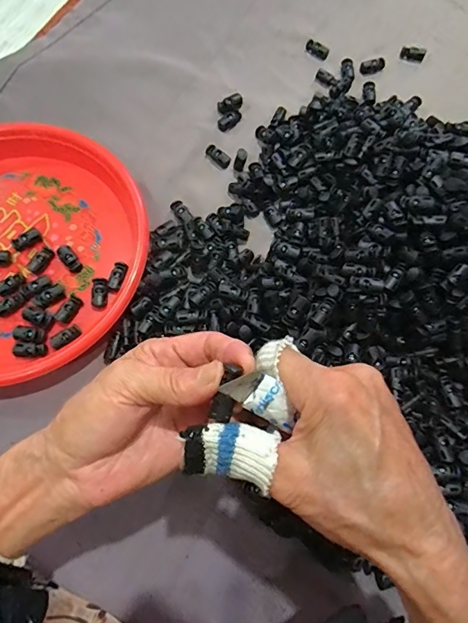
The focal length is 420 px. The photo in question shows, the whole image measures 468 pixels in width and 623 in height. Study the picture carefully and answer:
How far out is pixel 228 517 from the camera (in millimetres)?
340

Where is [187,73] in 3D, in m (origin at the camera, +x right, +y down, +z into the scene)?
(-0.053, -0.271, 0.473)

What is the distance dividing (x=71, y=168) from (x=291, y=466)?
0.376 m

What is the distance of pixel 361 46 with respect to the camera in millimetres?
494

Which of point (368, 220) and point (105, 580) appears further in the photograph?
point (368, 220)

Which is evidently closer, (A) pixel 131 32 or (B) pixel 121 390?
(B) pixel 121 390

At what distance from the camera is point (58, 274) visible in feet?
1.302

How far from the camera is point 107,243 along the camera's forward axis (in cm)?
40.7

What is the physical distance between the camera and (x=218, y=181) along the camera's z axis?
0.442 m

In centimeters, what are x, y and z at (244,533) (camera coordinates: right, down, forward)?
(0.9, 18.0, 33.6)

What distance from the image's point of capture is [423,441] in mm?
335

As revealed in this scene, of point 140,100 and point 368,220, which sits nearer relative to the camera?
point 368,220

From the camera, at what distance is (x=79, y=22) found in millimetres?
493

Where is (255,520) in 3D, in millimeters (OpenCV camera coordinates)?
(17, 170, 337)

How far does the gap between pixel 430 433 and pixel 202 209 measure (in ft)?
0.978

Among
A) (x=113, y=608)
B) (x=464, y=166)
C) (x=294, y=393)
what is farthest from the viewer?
(x=464, y=166)

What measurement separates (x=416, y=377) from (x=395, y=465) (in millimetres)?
195

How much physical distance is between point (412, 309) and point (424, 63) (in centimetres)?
33.2

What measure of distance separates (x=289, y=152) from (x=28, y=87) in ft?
0.980

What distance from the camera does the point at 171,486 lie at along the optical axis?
341 millimetres

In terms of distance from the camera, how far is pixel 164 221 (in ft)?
1.362

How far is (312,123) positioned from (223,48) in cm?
15.8

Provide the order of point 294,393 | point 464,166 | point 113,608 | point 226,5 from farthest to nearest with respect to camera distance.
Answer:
1. point 226,5
2. point 464,166
3. point 113,608
4. point 294,393
